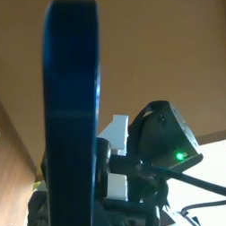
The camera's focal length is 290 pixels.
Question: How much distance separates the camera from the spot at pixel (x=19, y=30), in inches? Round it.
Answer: Approximately 35in.

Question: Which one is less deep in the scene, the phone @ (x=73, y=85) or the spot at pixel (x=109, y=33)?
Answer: The phone @ (x=73, y=85) sits closer.

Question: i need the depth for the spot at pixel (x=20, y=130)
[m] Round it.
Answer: 1.03m from the camera.

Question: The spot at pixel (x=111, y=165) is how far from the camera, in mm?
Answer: I'd say 191mm.

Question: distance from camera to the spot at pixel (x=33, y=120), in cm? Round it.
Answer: Maybe 101cm.

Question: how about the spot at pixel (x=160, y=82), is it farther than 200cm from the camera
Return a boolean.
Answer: false

